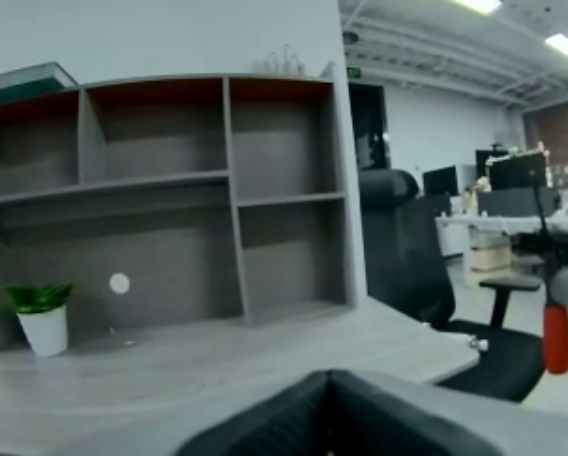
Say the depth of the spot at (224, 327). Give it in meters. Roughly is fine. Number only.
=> 0.62
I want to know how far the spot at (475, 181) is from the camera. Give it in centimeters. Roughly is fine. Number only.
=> 351
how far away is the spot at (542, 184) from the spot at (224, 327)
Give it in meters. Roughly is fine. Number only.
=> 2.40
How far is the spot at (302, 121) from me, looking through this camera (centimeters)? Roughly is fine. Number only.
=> 72
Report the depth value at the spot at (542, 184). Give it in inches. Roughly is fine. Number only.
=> 64
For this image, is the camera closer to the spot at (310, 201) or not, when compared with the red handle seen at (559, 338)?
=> no
